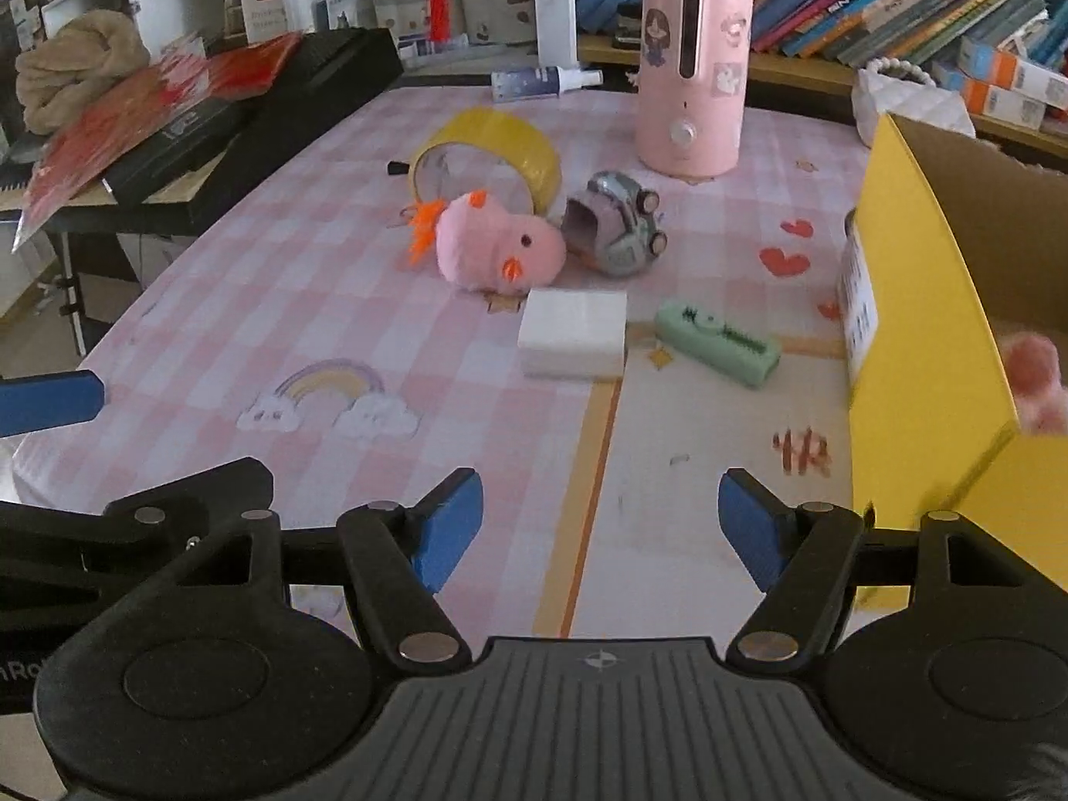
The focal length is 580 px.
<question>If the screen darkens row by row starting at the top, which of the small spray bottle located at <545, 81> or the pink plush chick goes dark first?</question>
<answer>the small spray bottle</answer>
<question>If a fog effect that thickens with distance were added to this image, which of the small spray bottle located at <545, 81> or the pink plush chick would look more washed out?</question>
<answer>the small spray bottle</answer>
